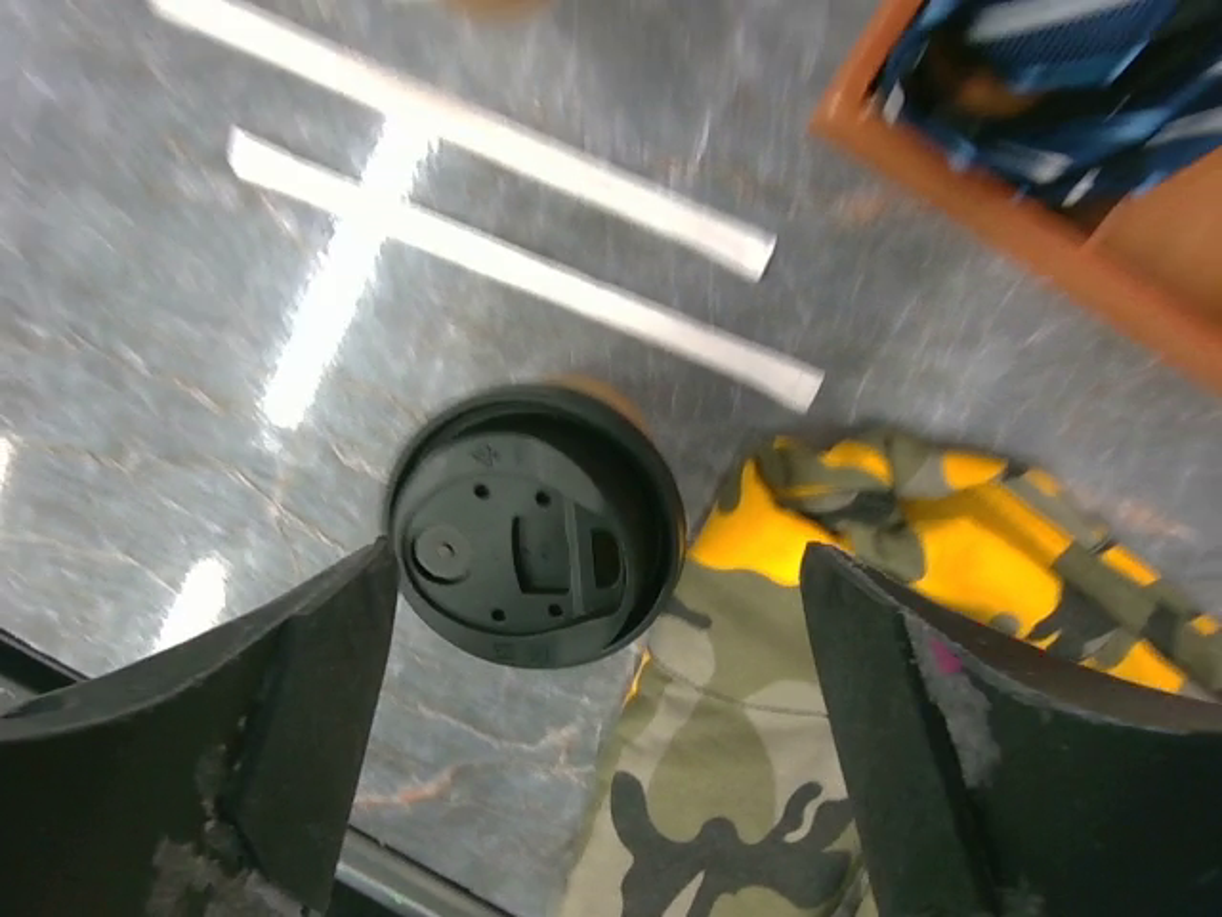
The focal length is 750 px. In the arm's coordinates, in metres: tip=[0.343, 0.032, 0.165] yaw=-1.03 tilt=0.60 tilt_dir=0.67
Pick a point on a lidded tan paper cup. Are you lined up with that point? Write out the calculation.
Lidded tan paper cup: at (537, 554)
Where the gripper would land, going straight down: (614, 494)
Gap right in the picture ≈ -0.021 m
Gap up in the picture ≈ -0.020 m
Picture right, in the arm's axes = (cos(yaw), sin(yaw)) = (cos(-1.03), sin(-1.03)) = (0.515, -0.857)
Picture up, in the arm's axes = (-sin(yaw), cos(yaw)) = (0.857, 0.515)
Move = gap right * picture right + gap up * picture up = -0.021 * (0.515, -0.857) + (-0.020) * (0.857, 0.515) = (-0.028, 0.008) m
Goal = tip + move = (0.343, 0.032) + (-0.028, 0.008) = (0.315, 0.040) m
Distance to move = sqrt((-0.028)^2 + 0.008^2) = 0.029 m
Lined up (within 0.02 m)? 0.029 >= 0.02, so no
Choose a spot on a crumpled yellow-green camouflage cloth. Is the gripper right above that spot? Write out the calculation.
Crumpled yellow-green camouflage cloth: at (766, 746)
Where the gripper would land, going straight down: (614, 494)
Gap right in the picture ≈ 0.056 m
Gap up in the picture ≈ -0.132 m
Picture right, in the arm's axes = (cos(yaw), sin(yaw)) = (cos(-1.03), sin(-1.03)) = (0.515, -0.857)
Picture up, in the arm's axes = (-sin(yaw), cos(yaw)) = (0.857, 0.515)
Move = gap right * picture right + gap up * picture up = 0.056 * (0.515, -0.857) + (-0.132) * (0.857, 0.515) = (-0.084, -0.116) m
Goal = tip + move = (0.343, 0.032) + (-0.084, -0.116) = (0.259, -0.084) m
Distance to move = sqrt((-0.084)^2 + (-0.116)^2) = 0.143 m
Lined up (within 0.02 m)? 0.143 >= 0.02, so no
